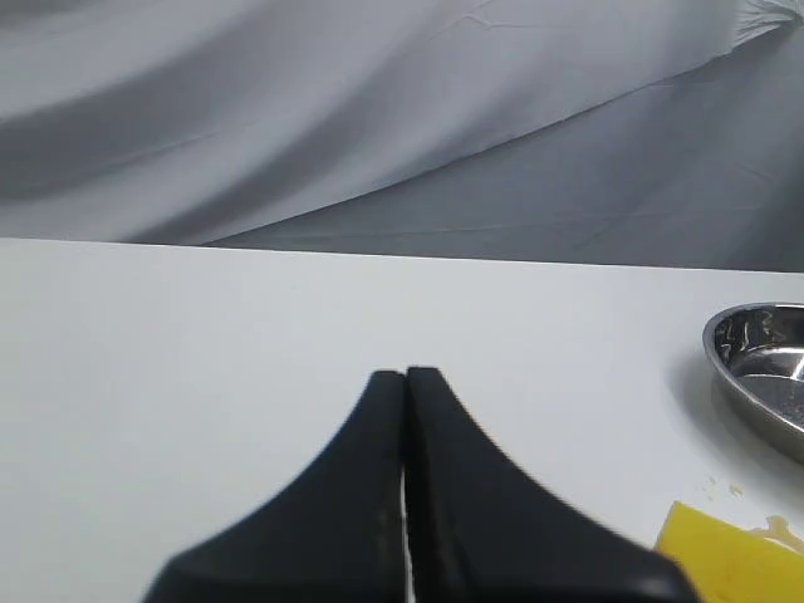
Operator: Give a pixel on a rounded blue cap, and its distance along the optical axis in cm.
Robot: no rounded blue cap visible
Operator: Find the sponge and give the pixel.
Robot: (730, 559)
